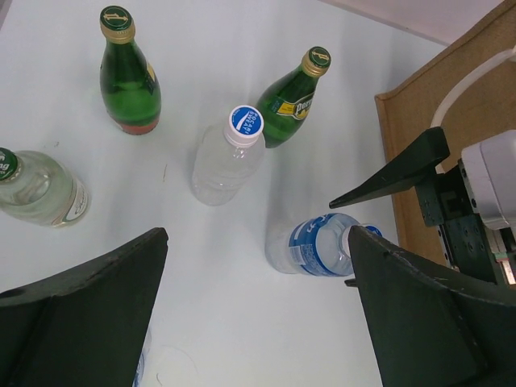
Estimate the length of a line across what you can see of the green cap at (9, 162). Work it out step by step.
Physical size ≈ 2.1 cm
Edge pixels: (9, 150), (9, 176)
Apparent size = 176 - 150 = 26 px
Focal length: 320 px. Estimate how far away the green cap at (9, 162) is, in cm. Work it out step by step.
Distance = focal length × physical size / apparent size = 320 × 2.1 / 26 = 25.8 cm
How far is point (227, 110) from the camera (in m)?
0.477
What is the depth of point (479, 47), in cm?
38.3
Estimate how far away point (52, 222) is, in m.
0.324
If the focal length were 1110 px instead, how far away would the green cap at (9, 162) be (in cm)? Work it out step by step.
Distance = focal length × physical size / apparent size = 1110 × 2.1 / 26 = 89.7 cm
